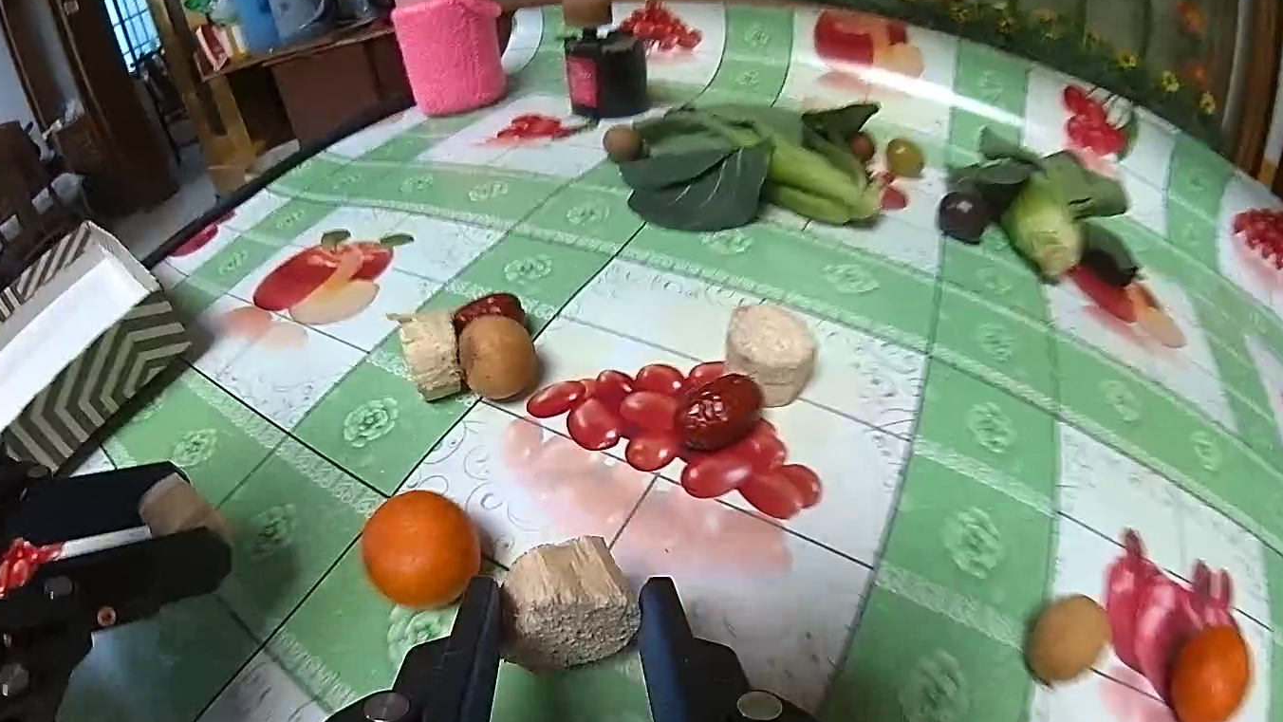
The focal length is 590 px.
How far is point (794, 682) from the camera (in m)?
0.125
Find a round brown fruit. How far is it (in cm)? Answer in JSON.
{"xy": [625, 144], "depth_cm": 29.5}
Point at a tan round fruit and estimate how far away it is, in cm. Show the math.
Pixel: (498, 359)
Edge pixels: (489, 315), (506, 399)
Size in pixels = sqrt((506 - 489)**2 + (399 - 315)**2) = 86 px
Physical size ~ 2.8 cm
Distance = focal length * physical size / size in pixels = 590 * 2.8 / 86 = 19.2 cm
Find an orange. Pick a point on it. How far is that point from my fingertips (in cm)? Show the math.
Where the fingertips would meet: pixel (563, 610), depth ~ 12.9 cm
Orange: pixel (419, 546), depth ~ 13.8 cm
Ahead = object depth - fingertip depth = 13.8 - 12.9 = 0.9 cm
Right of the fingertips ~ -3.5 cm
Down from the fingertips ~ -1.3 cm
Straight-line distance = sqrt(ahead**2 + right**2 + down**2) = sqrt(0.9**2 + (-3.5)**2 + (-1.3)**2) = 3.8 cm
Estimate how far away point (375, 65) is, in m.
1.158
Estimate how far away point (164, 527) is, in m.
0.127
